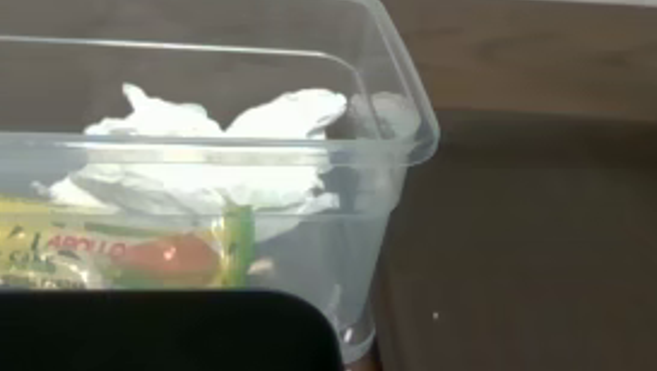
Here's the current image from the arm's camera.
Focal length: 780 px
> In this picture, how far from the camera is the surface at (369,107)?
Approx. 33 centimeters
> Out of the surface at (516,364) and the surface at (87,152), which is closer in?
The surface at (87,152)
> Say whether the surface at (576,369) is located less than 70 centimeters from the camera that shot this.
Yes
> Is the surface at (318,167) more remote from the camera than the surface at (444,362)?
No
